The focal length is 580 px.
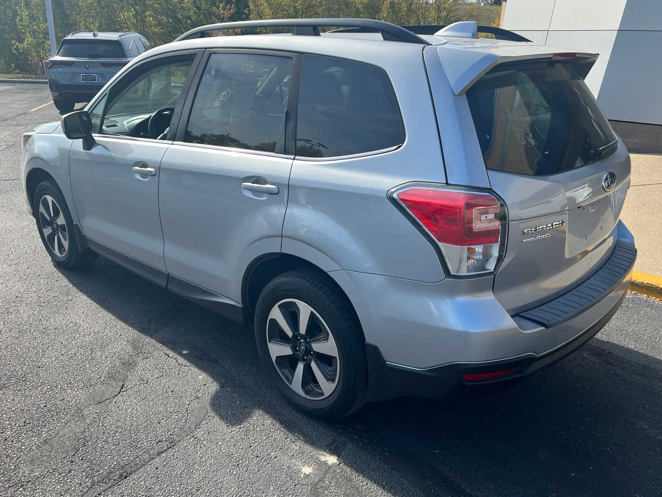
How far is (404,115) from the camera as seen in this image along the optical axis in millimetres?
2450

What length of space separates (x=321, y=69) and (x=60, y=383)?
89.6 inches

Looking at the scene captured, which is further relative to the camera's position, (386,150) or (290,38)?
(290,38)

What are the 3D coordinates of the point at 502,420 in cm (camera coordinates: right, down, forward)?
(90, 90, 304)

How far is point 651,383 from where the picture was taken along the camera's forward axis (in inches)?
133

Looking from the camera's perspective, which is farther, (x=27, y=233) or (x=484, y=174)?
(x=27, y=233)

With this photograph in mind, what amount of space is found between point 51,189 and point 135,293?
1.04 meters

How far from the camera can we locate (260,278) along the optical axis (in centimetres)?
321

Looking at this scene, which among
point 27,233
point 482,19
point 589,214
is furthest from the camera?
point 482,19

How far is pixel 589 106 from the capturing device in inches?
116

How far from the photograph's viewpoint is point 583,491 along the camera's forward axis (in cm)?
255

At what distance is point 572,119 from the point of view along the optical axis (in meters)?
2.77

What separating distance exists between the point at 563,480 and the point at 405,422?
0.79 metres

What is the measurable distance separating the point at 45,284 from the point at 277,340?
8.29 ft

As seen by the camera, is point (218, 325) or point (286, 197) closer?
point (286, 197)

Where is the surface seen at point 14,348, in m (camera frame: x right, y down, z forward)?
(-2.00, 0.63, 3.70)

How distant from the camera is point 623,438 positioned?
291 cm

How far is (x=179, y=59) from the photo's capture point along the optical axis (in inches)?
142

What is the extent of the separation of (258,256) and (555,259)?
4.70 ft

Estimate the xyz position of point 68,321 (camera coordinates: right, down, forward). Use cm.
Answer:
(-183, 51, 406)

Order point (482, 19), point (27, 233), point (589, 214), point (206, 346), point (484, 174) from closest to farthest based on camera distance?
point (484, 174) → point (589, 214) → point (206, 346) → point (27, 233) → point (482, 19)

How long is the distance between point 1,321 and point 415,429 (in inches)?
116

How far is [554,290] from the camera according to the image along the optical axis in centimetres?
263
